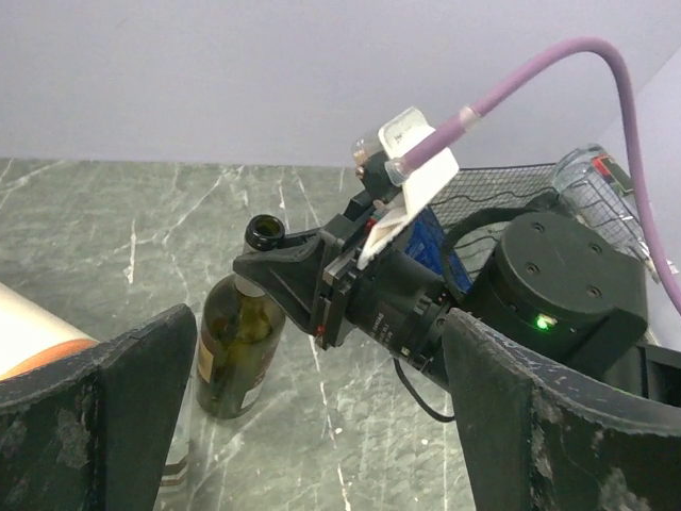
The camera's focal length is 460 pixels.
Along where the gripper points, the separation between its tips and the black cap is 6 in.
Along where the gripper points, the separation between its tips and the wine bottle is 5 in.
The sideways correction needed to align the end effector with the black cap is 2 in left.
